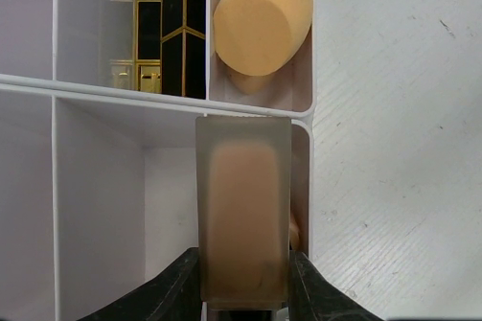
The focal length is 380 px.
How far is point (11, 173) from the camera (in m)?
0.240
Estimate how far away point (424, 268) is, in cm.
25.1
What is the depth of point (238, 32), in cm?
16.3
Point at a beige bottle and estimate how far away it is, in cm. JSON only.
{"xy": [243, 214], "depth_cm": 13.1}
